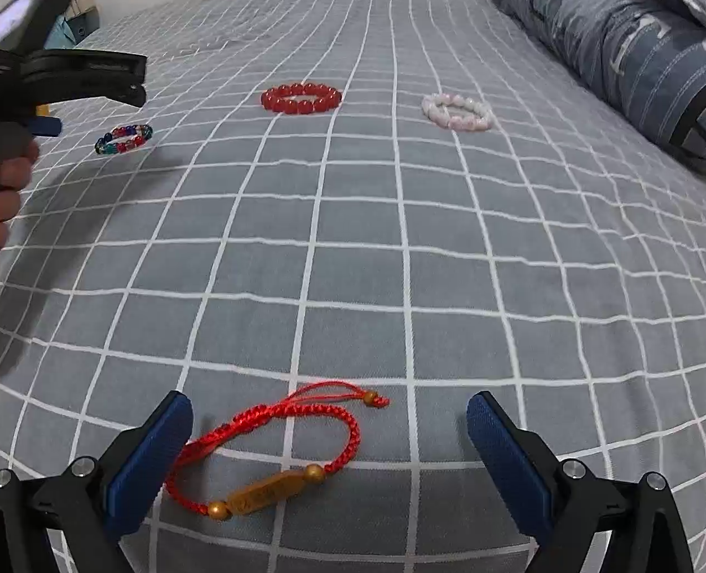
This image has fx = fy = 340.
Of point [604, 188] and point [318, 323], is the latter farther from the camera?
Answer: Nope.
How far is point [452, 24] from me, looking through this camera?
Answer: 0.588 meters.
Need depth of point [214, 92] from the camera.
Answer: 0.317 meters.
